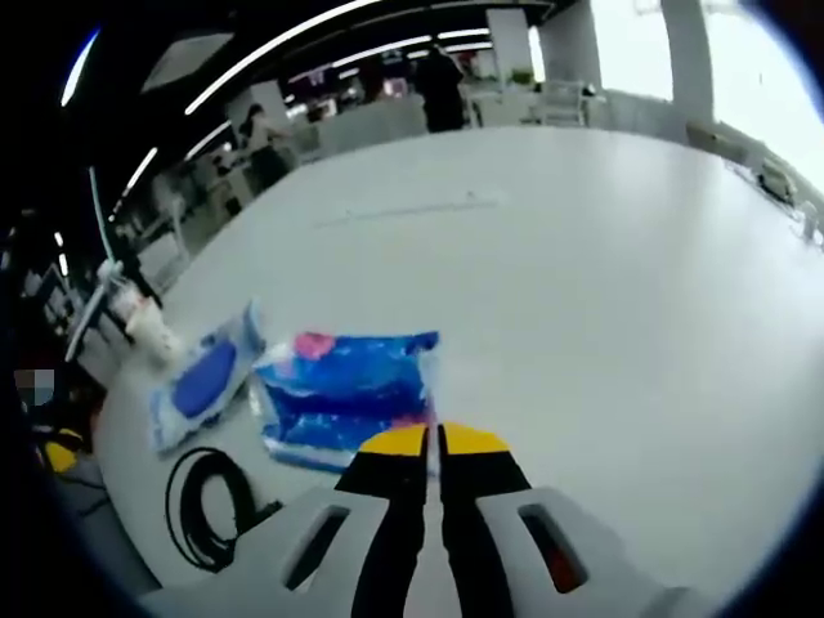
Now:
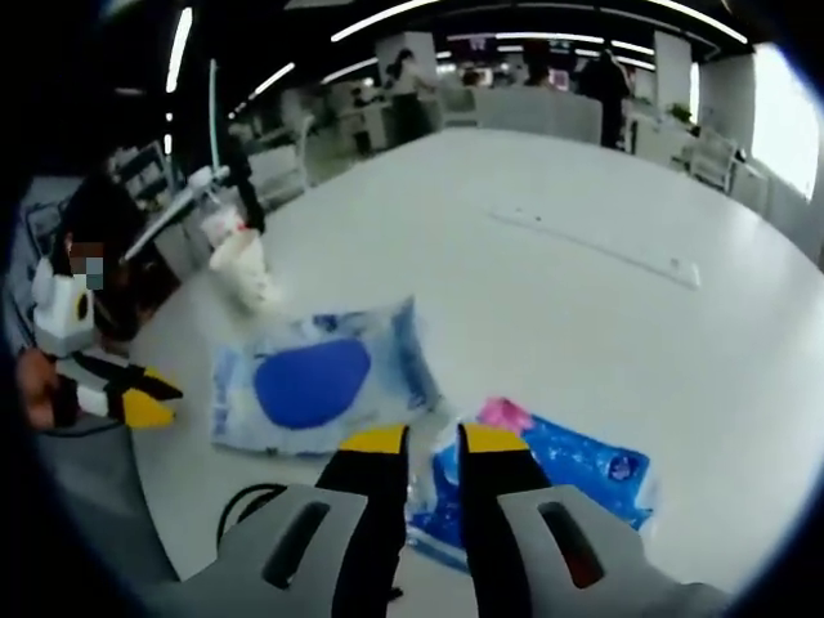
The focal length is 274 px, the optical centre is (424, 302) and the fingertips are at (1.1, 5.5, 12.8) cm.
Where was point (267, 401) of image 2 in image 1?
[182, 406]
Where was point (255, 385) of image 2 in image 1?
[174, 402]
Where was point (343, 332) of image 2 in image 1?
[218, 341]
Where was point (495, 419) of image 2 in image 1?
[307, 348]
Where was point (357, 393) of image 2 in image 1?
[230, 372]
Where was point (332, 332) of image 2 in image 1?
[213, 344]
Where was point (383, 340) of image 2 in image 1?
[240, 332]
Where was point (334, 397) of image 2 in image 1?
[217, 381]
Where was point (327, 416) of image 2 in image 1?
[215, 395]
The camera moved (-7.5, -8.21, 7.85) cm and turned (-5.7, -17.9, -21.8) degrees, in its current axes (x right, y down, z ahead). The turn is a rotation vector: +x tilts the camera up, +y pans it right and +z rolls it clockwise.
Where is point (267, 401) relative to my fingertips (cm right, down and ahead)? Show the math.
Match in image 1: (182, 406)
Lens distortion: too large to triangulate
Estimated depth ≈ 18.5 cm
Right of the camera ≈ -12.8 cm
Down from the camera ≈ 8.0 cm
Offset = (right, down, depth) - fingertips = (-12.8, 8.0, 18.5) - (1.1, 5.5, 12.8) = (-13.9, 2.5, 5.7) cm
Between the fingers? no
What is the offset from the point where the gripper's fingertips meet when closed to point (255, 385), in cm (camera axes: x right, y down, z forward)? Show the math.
Match in image 1: (174, 402)
Lens distortion: too large to triangulate
Estimated depth ≈ 19.7 cm
Right of the camera ≈ -14.7 cm
Down from the camera ≈ 7.3 cm
Offset = (right, down, depth) - fingertips = (-14.7, 7.3, 19.7) - (1.1, 5.5, 12.8) = (-15.8, 1.8, 6.9) cm
Between the fingers? no
